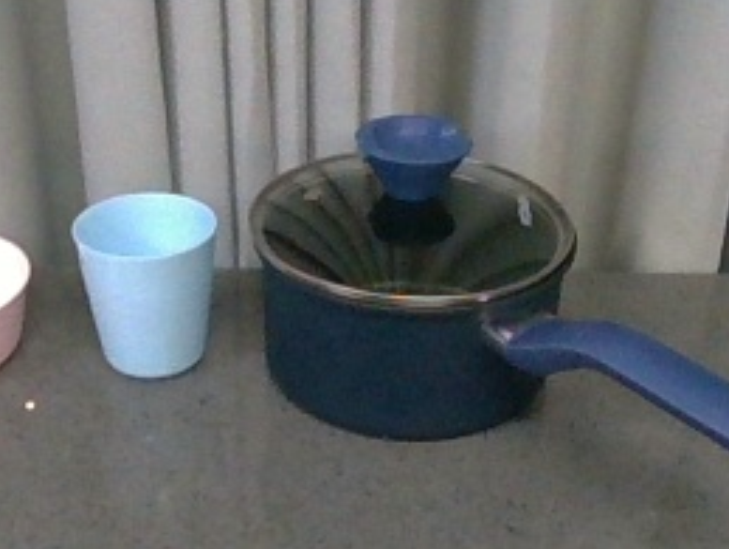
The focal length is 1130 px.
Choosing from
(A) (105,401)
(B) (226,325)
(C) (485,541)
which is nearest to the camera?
(C) (485,541)

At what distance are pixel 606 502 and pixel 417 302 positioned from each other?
5.26 inches

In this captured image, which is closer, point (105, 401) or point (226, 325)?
point (105, 401)

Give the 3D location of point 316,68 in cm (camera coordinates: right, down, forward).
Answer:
(-2.9, -12.0, 65.9)

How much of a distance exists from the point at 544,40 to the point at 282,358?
9.50 inches

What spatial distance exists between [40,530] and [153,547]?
0.05m

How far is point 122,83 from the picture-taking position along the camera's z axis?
649 mm

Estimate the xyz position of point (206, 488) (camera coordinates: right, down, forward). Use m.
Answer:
(-0.076, 0.103, 0.537)

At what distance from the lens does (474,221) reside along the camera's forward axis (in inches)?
23.54

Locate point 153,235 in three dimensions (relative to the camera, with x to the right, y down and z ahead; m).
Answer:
(-0.124, -0.023, 0.655)

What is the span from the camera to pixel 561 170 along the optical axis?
723 millimetres

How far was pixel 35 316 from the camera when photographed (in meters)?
0.68

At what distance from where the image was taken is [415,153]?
56.3cm

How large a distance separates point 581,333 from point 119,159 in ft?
1.04

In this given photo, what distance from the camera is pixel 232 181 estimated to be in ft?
2.30

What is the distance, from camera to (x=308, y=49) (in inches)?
25.82

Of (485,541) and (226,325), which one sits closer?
(485,541)

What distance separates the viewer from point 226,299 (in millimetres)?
700

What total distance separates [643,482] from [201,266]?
253 millimetres

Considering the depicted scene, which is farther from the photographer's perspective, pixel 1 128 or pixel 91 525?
pixel 1 128

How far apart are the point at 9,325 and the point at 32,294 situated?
0.08 m

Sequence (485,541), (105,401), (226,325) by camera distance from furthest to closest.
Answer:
(226,325) → (105,401) → (485,541)

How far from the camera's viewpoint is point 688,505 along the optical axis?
540mm
